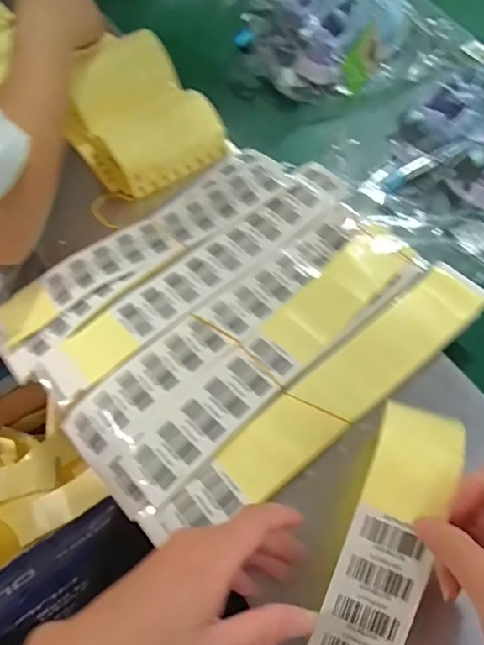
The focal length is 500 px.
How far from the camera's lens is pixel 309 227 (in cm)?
47.0

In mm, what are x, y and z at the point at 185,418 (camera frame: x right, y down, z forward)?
(-45, 76, 388)

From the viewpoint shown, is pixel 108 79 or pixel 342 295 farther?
pixel 108 79

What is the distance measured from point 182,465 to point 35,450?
0.473m

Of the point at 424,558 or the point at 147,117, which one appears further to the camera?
the point at 147,117

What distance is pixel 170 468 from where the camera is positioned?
37.3 centimetres

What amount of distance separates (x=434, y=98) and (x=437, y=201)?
111mm

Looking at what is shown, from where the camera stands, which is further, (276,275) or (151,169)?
(151,169)

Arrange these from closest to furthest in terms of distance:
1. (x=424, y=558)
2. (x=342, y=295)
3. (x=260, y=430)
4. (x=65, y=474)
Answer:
1. (x=424, y=558)
2. (x=260, y=430)
3. (x=342, y=295)
4. (x=65, y=474)

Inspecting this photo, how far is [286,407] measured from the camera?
15.33 inches

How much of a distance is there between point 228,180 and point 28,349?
250mm

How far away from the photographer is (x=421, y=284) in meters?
0.424

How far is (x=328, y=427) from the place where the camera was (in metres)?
0.382

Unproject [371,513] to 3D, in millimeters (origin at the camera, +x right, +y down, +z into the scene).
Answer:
(80, 118, 306)

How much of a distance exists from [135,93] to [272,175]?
6.68 inches

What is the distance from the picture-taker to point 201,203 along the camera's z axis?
0.494m

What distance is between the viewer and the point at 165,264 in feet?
1.522

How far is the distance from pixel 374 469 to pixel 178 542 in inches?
5.05

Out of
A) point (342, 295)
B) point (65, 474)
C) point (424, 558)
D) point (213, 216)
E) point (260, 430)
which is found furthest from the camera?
point (65, 474)

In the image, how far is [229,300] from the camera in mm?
440

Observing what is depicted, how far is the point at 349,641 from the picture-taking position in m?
0.301

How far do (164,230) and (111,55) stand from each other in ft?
0.701

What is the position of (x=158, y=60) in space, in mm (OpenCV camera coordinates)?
(-90, -282, 538)
